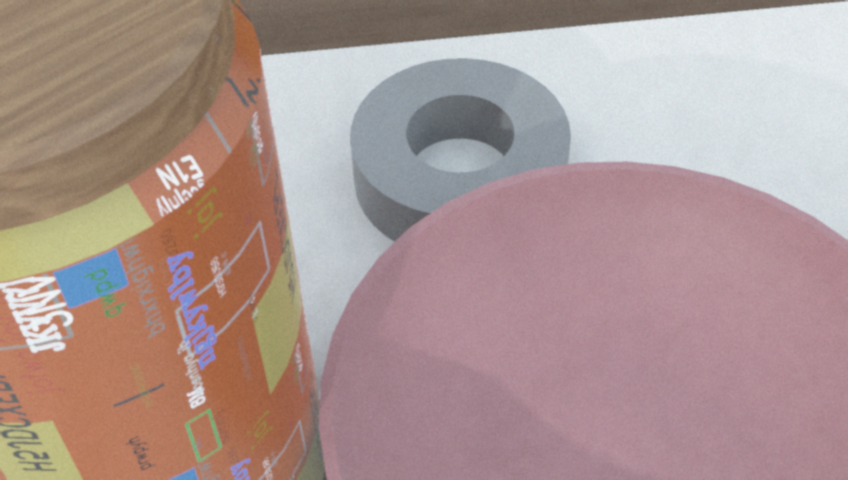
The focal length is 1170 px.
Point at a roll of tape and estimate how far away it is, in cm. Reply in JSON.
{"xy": [442, 115], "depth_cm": 36.2}
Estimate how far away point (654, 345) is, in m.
0.315
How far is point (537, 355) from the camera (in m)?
0.314
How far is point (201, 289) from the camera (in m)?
0.195
